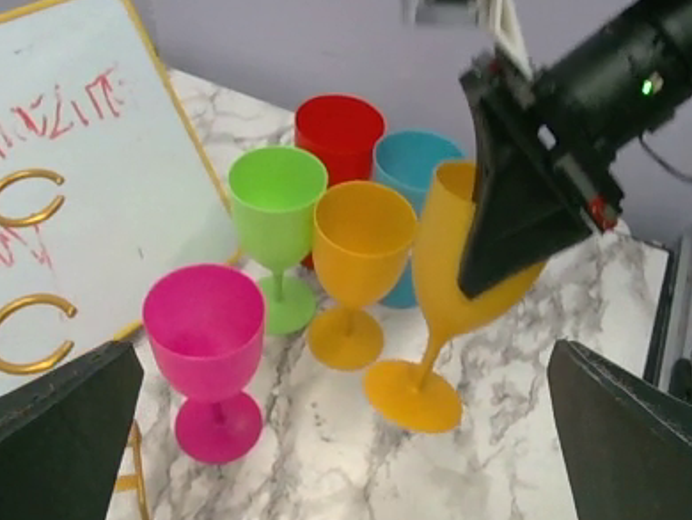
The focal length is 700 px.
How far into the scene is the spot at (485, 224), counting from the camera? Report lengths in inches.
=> 14.8 inches
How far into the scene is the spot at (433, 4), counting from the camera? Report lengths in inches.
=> 12.7 inches
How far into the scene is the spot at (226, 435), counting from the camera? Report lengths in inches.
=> 23.5 inches
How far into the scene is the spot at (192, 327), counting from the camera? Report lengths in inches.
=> 21.1 inches
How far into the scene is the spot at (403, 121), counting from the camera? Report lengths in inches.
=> 35.5 inches
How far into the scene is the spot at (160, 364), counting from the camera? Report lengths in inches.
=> 19.2 inches
